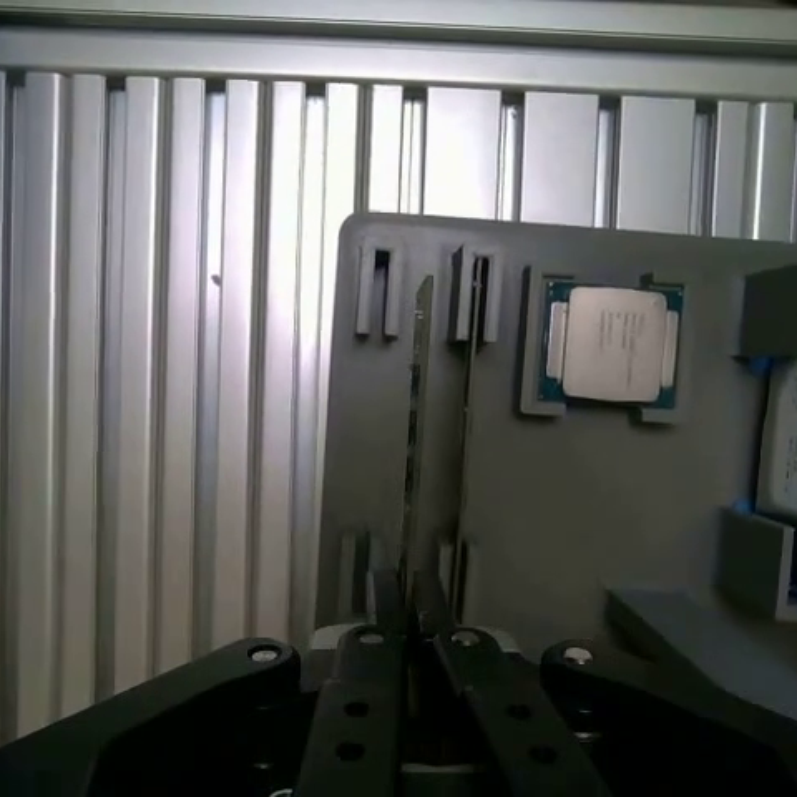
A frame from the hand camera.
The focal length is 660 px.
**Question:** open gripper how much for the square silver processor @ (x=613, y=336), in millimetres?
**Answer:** Around 49mm, I'd say.

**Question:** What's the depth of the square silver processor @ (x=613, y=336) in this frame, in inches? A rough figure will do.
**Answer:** The depth is 10in.

